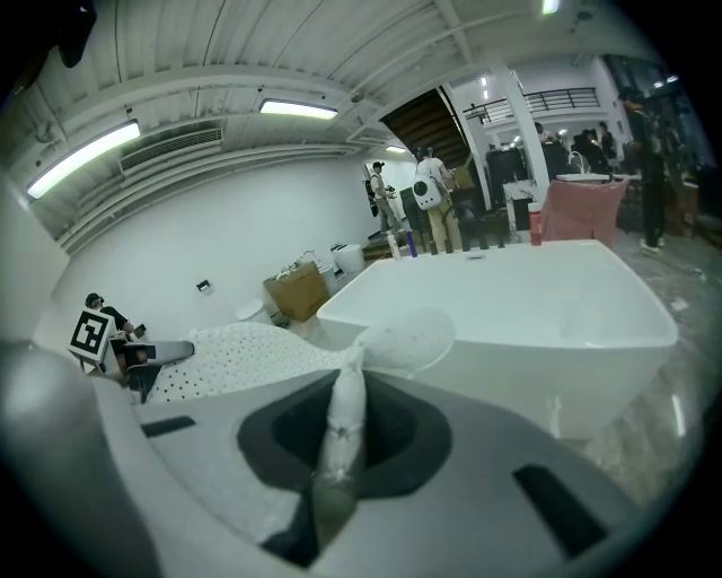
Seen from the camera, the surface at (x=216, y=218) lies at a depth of 2.00 m.
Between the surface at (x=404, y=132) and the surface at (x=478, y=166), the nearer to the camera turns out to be the surface at (x=478, y=166).
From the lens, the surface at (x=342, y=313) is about 0.82 m away.
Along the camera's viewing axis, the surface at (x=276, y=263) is 2.71 m out.
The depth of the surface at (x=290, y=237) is 2.86 m.
